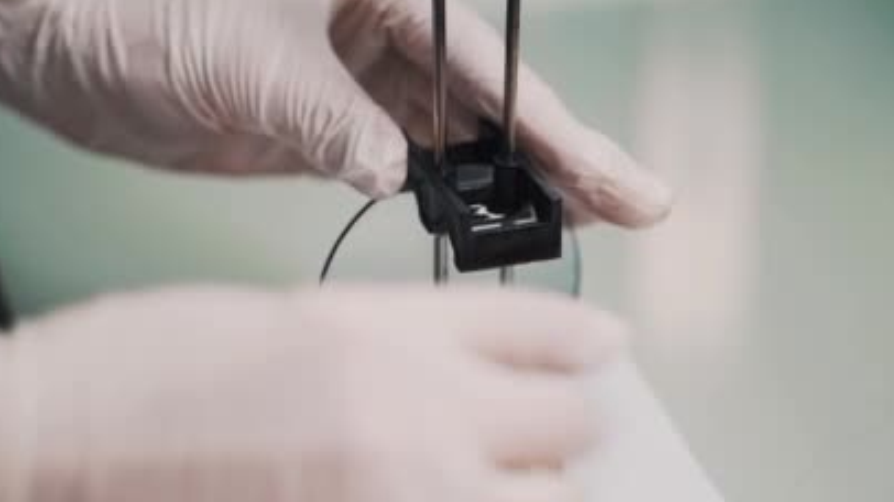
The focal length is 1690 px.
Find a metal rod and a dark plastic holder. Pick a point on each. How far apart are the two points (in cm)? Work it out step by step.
Metal rod: at (511, 60), depth: about 48.8 cm
Dark plastic holder: at (487, 205), depth: about 49.8 cm
Difference across the image: about 4.2 cm
Depth difference = 49.8 - 48.8 = 1.0 cm
Straight-line distance = sqrt(difference across the image^2 + depth difference^2) = sqrt(4.2^2 + 1.0^2) = 4.3 cm
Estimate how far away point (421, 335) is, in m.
0.402
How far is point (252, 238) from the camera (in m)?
0.706
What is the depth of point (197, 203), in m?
0.726
